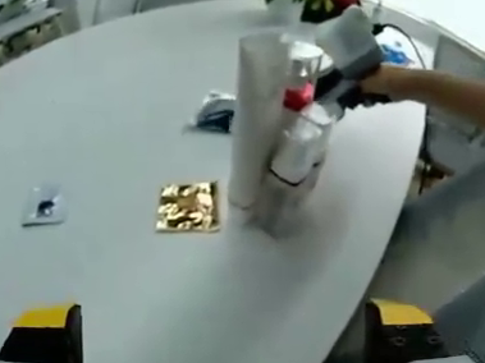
Tell me if the gold foil packet would slide into a 0.03 meters opening without touching the sides.
Answer: no
Identify whichever of the small white sachet and the red-collared pump bottle lies farther from the camera.
Answer: the small white sachet
Is the white round table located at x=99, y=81 nearer the camera than the tall white tube, or is it the reverse?
Answer: the tall white tube
Where along the depth axis is the gold foil packet, counting from the camera? Roughly is fine.
Answer: 0.29 meters
I'd like to know the distance between the gold foil packet located at x=188, y=206 and the tall white tube located at x=248, y=119. Roughly is fine.
Answer: 0.14 meters
